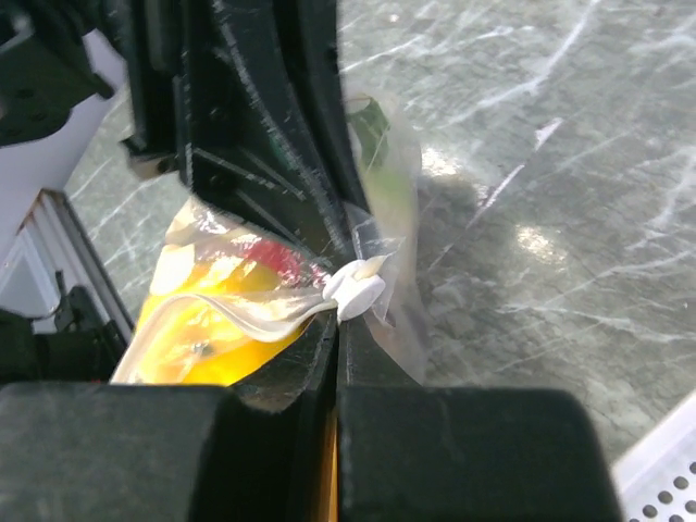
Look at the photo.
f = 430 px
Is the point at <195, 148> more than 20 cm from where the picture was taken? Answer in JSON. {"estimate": false}
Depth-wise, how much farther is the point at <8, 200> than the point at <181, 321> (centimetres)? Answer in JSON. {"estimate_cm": 45.0}
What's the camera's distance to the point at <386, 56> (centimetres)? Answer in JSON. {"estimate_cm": 37.6}
